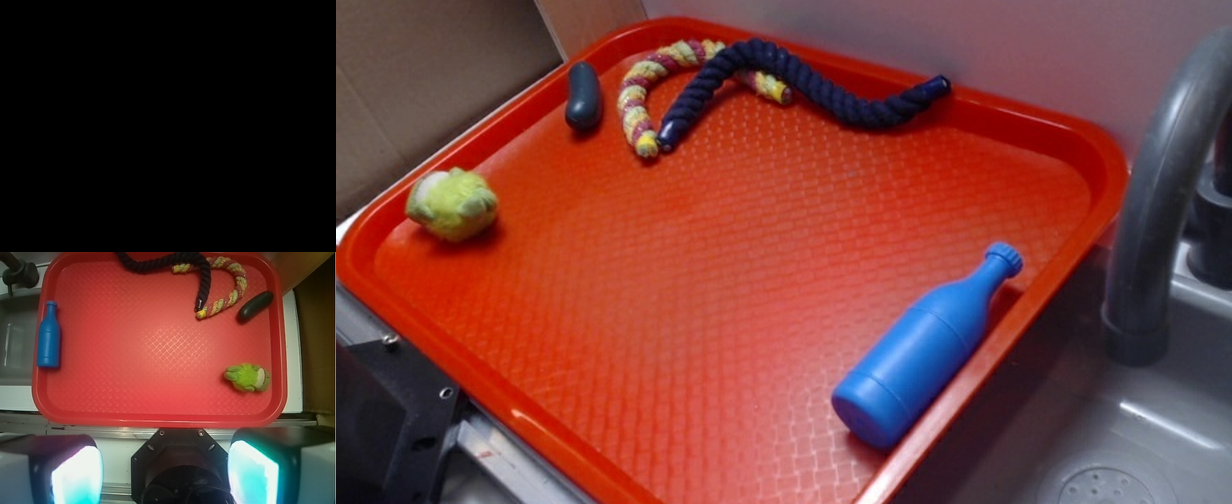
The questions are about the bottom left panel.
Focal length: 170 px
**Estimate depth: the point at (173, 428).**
25.4 cm.

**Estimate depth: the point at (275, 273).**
26.3 cm.

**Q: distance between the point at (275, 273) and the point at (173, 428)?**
30.1 cm.

